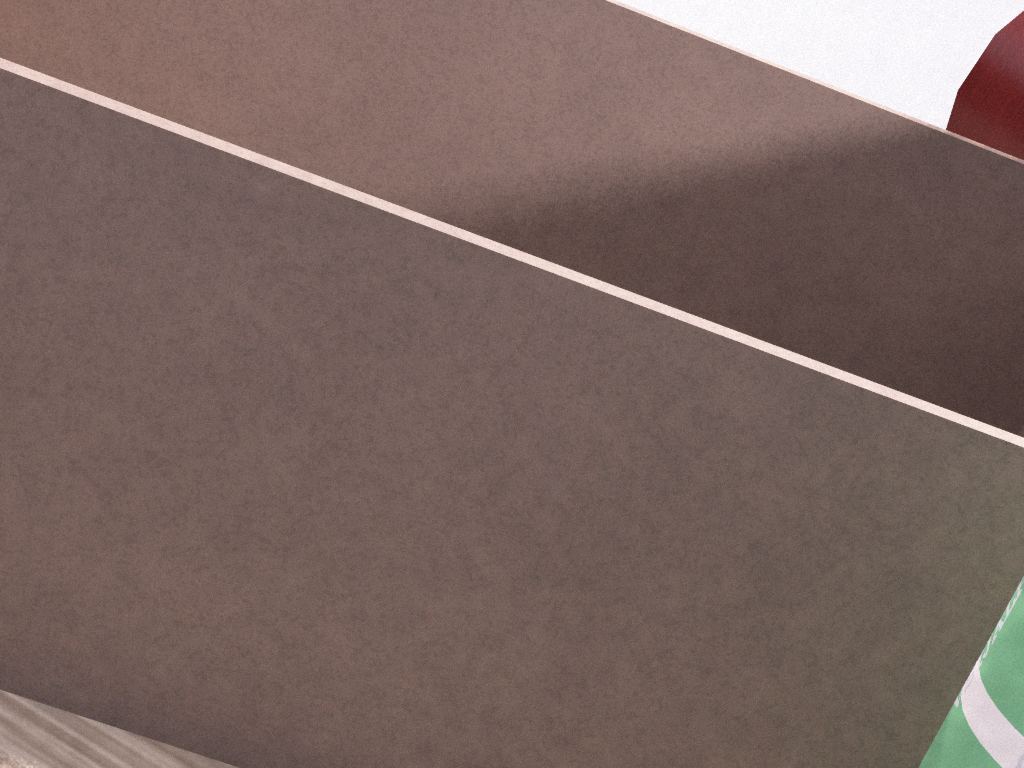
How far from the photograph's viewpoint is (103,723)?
1.379ft

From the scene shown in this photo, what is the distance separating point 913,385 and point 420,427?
12.17 inches

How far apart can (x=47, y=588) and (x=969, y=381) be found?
1.153 ft

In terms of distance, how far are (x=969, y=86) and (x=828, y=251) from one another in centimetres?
11.9

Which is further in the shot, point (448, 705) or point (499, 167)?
point (499, 167)

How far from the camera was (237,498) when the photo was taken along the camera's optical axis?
40.1 cm

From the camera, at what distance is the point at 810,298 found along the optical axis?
65.8cm

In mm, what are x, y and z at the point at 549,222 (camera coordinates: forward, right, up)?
(648, 11, 49)

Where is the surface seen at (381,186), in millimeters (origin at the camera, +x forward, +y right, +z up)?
(643, -39, 60)

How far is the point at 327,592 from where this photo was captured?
409mm

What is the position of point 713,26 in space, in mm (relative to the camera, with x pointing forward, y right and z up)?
(3331, 315, 559)

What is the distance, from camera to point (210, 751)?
1.388 ft

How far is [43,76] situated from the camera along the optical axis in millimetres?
373

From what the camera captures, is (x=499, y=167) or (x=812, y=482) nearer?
(x=812, y=482)

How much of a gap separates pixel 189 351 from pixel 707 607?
0.362ft

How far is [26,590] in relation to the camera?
409 millimetres

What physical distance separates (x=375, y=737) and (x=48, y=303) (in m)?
0.108

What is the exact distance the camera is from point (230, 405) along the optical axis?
394mm

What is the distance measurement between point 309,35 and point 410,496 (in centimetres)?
25.9

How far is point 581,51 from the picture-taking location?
0.627m

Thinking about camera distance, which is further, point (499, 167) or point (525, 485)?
point (499, 167)
